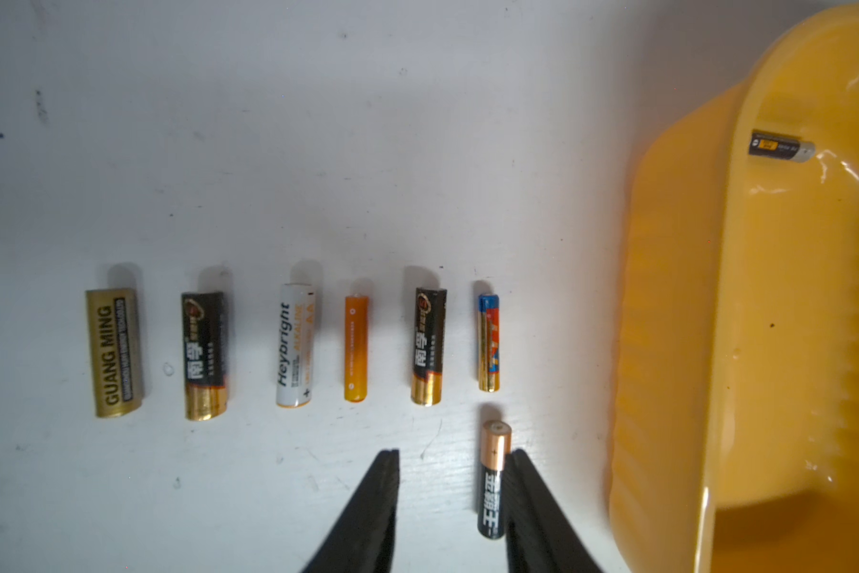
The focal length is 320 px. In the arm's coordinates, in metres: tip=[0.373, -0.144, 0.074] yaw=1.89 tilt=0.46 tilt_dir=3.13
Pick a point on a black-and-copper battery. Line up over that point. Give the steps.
Black-and-copper battery: pixel (493, 478)
Spot straight below the gripper: (437, 398)
Error right in the image: about 0.026 m
Error up in the image: about -0.037 m
Image right, in the arm's axes = (cos(yaw), sin(yaw)) = (cos(1.89), sin(1.89)) = (-0.314, 0.949)
Image up, in the arm's axes = (-sin(yaw), cos(yaw)) = (-0.949, -0.314)
Move = error right * image right + error up * image up = 0.026 * (-0.314, 0.949) + (-0.037) * (-0.949, -0.314) = (0.027, 0.036) m
Target = tip + move = (0.373, -0.144) + (0.027, 0.036) = (0.400, -0.108) m
Distance to move = sqrt(0.027^2 + 0.036^2) = 0.045 m
Lined up before the move (within 0.02 m)? 0.045 >= 0.02, so no
